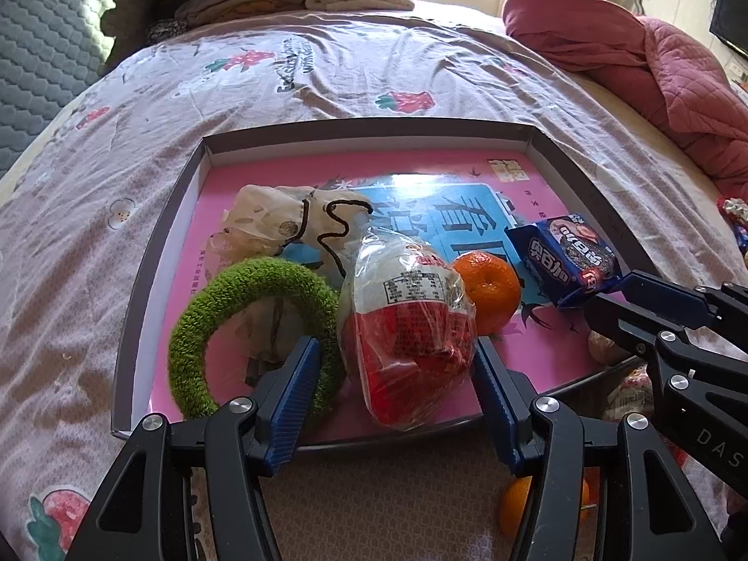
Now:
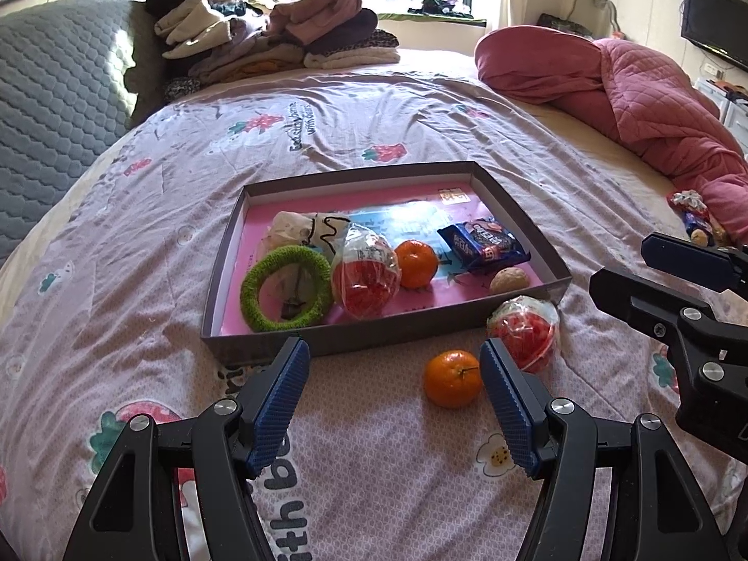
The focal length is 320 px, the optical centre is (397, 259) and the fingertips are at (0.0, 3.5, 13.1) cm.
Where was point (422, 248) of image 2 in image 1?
[499, 271]
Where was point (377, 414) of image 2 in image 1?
out of view
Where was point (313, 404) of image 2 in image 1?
[314, 549]
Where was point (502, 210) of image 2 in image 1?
[579, 202]
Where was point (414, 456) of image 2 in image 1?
out of view
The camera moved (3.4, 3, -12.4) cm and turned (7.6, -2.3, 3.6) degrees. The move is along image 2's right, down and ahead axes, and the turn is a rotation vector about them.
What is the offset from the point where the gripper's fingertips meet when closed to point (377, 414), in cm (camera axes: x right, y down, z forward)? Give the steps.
In image 1: out of view, so can't triangulate
Depth: about 19.1 cm
Right of the camera: about -1.3 cm
Down from the camera: about 10.1 cm
From the fingertips = (right, down, depth) - fingertips = (-1.3, 10.1, 19.1) - (0.0, 3.5, 13.1) = (-1.3, 6.6, 6.0) cm
If I closed now, would that point be between the fingertips? no
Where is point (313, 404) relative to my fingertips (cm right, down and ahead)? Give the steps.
In image 1: (314, 549)
Lens distortion: too large to triangulate
Depth: about 19.3 cm
Right of the camera: about -5.6 cm
Down from the camera: about 9.6 cm
From the fingertips = (right, down, depth) - fingertips = (-5.6, 9.6, 19.3) - (0.0, 3.5, 13.1) = (-5.6, 6.1, 6.2) cm
If I closed now, would that point be between the fingertips? no
